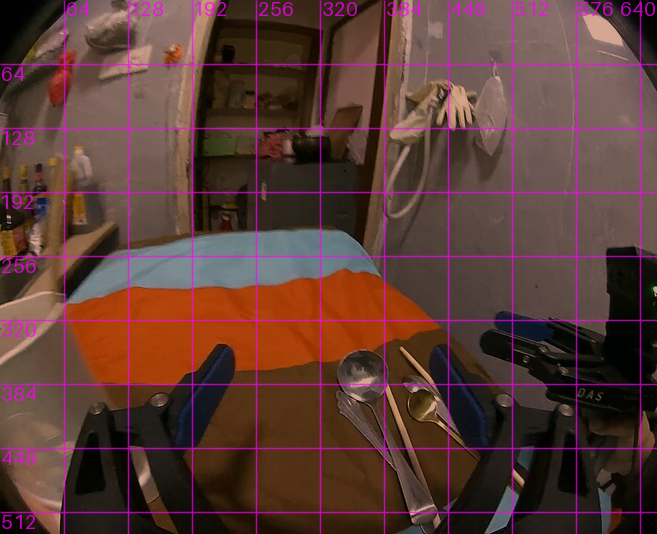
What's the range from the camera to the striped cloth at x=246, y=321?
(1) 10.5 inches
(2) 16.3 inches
1
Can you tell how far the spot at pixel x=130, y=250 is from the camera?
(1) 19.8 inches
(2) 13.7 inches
2
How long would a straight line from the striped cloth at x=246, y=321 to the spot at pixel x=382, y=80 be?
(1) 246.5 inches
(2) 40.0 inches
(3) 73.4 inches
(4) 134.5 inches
2
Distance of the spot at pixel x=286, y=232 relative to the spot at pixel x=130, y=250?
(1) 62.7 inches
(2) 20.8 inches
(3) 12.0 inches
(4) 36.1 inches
3
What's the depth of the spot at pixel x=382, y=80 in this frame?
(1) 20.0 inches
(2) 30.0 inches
2
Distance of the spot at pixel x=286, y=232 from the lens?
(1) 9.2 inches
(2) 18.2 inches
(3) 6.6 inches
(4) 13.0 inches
2
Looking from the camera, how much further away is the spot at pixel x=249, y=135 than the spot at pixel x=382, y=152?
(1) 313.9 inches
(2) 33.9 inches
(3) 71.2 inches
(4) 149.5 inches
2
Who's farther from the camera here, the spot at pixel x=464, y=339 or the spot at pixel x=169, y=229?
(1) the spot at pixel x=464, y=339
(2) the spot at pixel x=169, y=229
1
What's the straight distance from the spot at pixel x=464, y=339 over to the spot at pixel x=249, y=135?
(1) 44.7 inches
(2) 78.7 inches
2
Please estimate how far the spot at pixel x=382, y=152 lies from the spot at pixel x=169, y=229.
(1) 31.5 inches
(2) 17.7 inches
1
